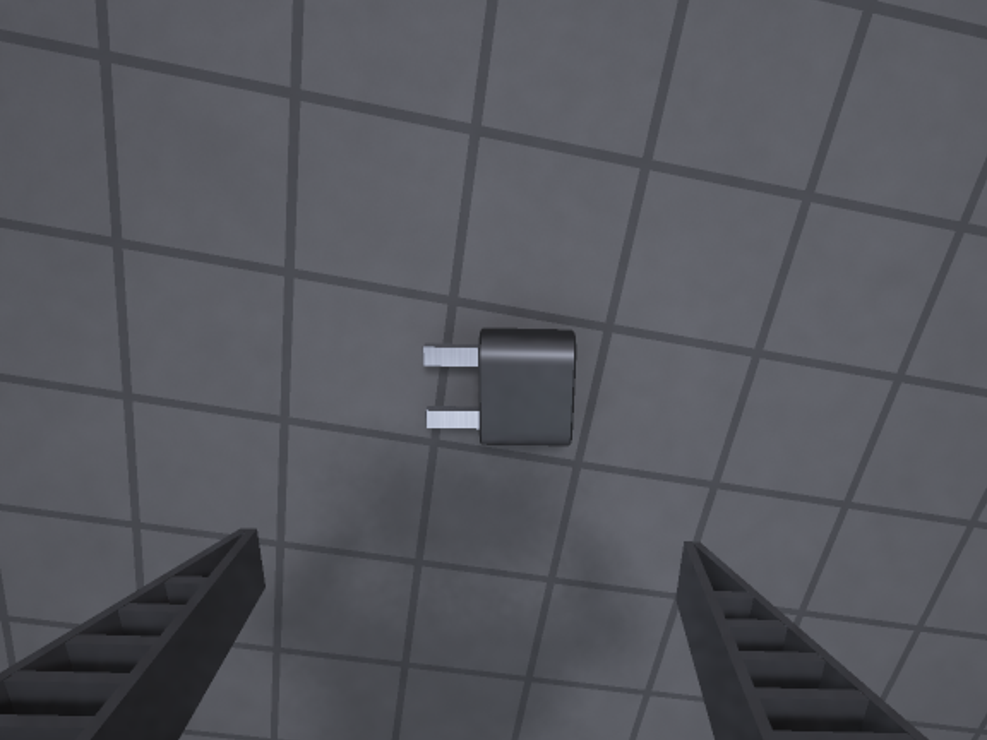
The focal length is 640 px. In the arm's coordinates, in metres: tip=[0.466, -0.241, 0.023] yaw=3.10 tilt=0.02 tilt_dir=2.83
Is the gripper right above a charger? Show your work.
Charger: pixel (513, 386)
Going straight down, the gripper lands at: (493, 403)
Gap right in the picture: about 0.006 m
Gap up in the picture: about 0.005 m
Picture right, in the arm's axes = (cos(yaw), sin(yaw)) = (cos(3.10), sin(3.10)) = (-0.999, 0.042)
Picture up, in the arm's axes = (-sin(yaw), cos(yaw)) = (-0.042, -0.999)
Move = gap right * picture right + gap up * picture up = 0.006 * (-0.999, 0.042) + 0.005 * (-0.042, -0.999) = (-0.006, -0.005) m
New position = tip + move = (0.466, -0.241) + (-0.006, -0.005) = (0.460, -0.246) m
Length of the move = sqrt((-0.006)^2 + (-0.005)^2) = 0.008 m
Lined up (within 0.02 m)? 0.008 < 0.02, so yes
